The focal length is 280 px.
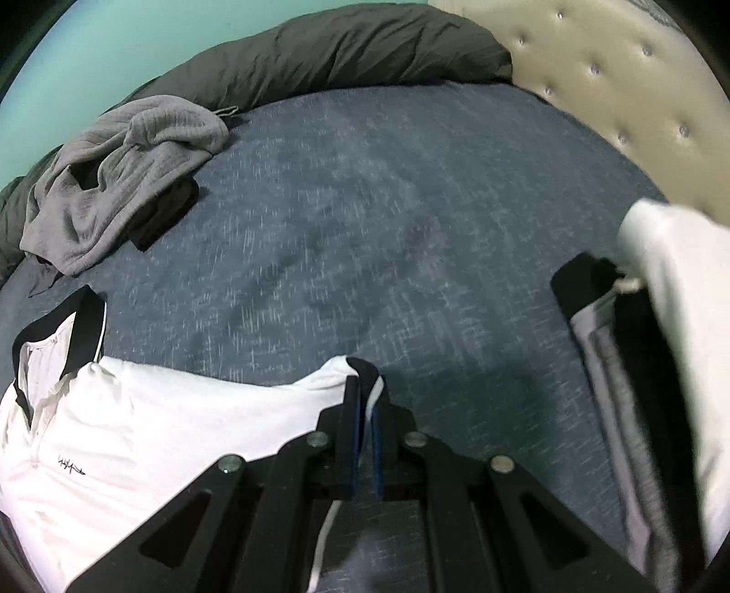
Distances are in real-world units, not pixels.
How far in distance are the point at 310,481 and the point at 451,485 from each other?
0.037m

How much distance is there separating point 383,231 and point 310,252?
0.206 feet

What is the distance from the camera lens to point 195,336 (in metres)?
0.189

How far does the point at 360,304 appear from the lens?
0.637ft

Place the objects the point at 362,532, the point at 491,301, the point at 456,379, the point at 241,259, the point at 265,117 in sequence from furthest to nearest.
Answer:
1. the point at 265,117
2. the point at 241,259
3. the point at 491,301
4. the point at 456,379
5. the point at 362,532

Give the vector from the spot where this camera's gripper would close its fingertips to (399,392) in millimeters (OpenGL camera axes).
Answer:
(20, -10, -33)

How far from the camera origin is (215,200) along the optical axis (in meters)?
0.278

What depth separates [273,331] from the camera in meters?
0.188

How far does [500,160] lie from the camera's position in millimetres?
271

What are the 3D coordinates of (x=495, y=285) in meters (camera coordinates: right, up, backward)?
(0.098, 0.021, -0.193)

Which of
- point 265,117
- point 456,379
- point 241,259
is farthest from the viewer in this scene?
point 265,117

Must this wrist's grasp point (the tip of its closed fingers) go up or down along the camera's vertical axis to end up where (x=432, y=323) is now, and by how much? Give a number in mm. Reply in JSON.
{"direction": "up", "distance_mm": 30}

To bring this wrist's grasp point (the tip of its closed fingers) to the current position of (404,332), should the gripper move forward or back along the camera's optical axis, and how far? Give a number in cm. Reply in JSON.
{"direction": "forward", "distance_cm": 5.2}

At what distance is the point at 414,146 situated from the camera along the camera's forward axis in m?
0.295

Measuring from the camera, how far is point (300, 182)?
0.275 metres

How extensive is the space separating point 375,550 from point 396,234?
0.226 meters

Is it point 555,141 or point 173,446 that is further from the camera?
point 555,141

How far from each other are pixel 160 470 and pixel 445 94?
644mm

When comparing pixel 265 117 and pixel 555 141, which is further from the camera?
pixel 265 117

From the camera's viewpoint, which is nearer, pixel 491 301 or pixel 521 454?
pixel 521 454

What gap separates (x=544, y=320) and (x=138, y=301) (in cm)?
35.9

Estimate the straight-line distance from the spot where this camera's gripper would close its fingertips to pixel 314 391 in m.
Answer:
0.033

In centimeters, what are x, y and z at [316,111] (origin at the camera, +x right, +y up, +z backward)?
(-7.9, 33.5, -37.3)

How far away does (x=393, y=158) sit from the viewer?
28.4 cm

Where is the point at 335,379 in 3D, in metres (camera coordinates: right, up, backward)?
(-0.015, -0.034, -0.145)

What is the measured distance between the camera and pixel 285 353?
7.04 inches

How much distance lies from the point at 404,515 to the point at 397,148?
1.165 feet
